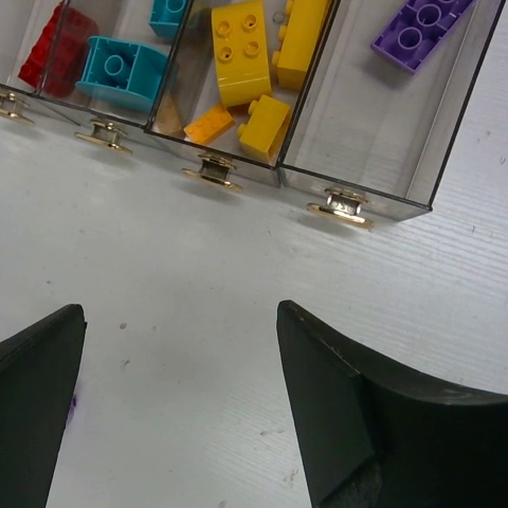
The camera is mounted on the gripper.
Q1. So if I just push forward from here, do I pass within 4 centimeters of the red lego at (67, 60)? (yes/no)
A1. No.

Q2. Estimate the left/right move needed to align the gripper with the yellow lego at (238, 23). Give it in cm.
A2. Right 3.2 centimeters.

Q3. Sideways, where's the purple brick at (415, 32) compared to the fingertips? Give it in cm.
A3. Right 13.5 centimeters.

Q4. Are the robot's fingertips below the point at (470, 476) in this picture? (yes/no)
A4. No.

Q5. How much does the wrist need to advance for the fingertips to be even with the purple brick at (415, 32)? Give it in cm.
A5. About 17.5 centimeters.

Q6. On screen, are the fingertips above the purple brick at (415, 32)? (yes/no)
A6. No.

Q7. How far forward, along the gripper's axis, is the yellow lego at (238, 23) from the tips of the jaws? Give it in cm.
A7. About 18.6 centimeters.

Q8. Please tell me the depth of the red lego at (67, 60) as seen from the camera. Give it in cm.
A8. About 27.7 centimeters.

